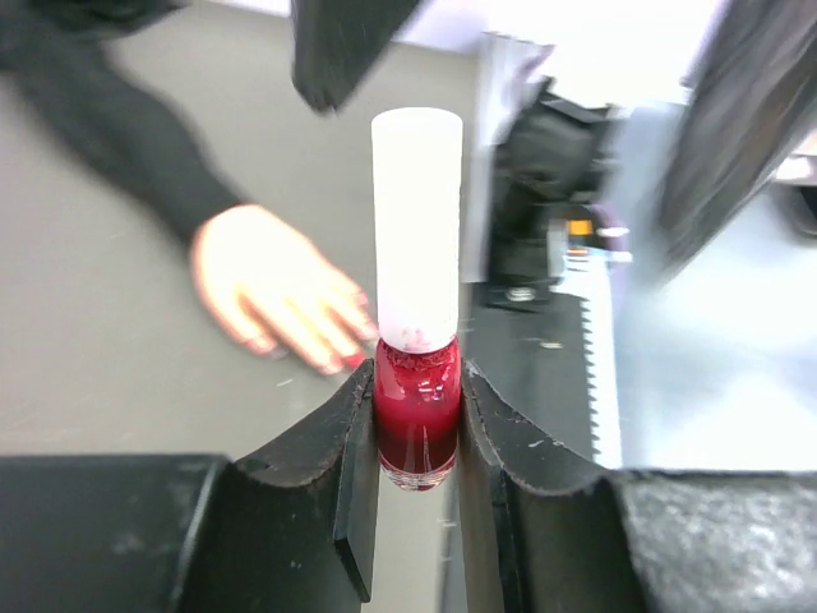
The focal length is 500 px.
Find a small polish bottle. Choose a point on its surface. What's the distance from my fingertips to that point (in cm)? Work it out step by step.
Where the fingertips would meet: at (418, 371), depth: about 14.9 cm
Small polish bottle: at (415, 141), depth: about 7.6 cm
Ahead = object depth - fingertip depth = 7.6 - 14.9 = -7.3 cm
Right of the fingertips: about -0.1 cm
Down from the fingertips: about -4.4 cm
Distance = sqrt(ahead^2 + right^2 + down^2) = sqrt((-7.3)^2 + (-0.1)^2 + (-4.4)^2) = 8.5 cm
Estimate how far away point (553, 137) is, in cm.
35.5
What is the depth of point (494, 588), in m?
0.067
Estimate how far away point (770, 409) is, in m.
0.433
